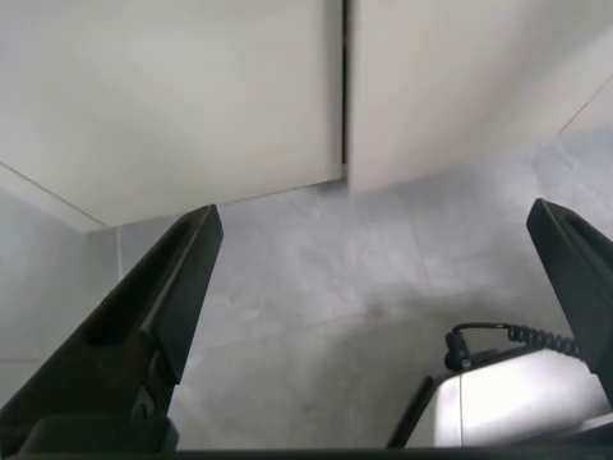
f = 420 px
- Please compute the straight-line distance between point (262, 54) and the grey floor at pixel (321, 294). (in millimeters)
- Approximately 450 millimeters
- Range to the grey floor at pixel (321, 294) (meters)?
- Approximately 0.743 meters
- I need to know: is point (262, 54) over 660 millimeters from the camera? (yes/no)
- No
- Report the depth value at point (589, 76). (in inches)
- Approximately 21.7 inches
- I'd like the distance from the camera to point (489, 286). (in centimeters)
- Approximately 73.6 centimeters
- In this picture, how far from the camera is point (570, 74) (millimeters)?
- Approximately 538 millimeters
